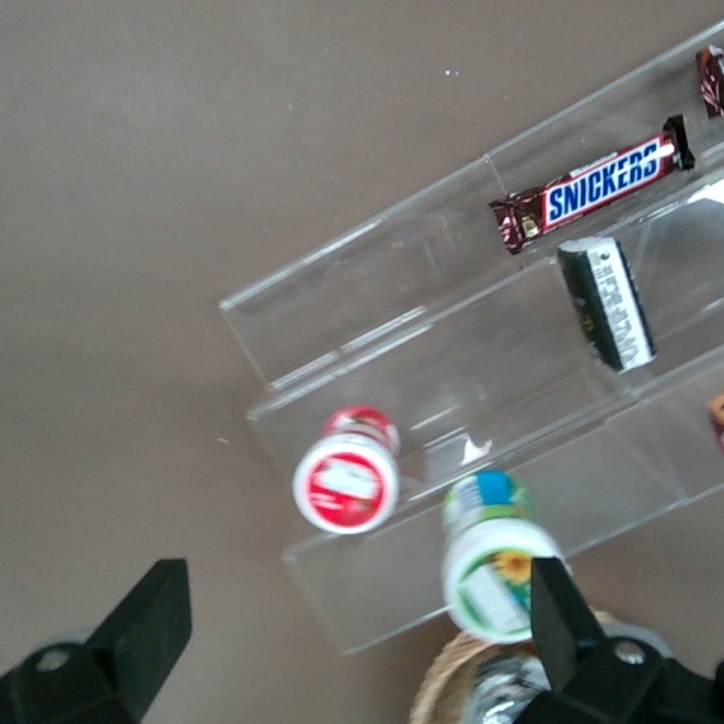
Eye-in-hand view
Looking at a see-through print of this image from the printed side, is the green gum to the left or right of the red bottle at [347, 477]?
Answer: right
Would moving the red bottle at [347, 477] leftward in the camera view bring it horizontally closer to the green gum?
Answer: no
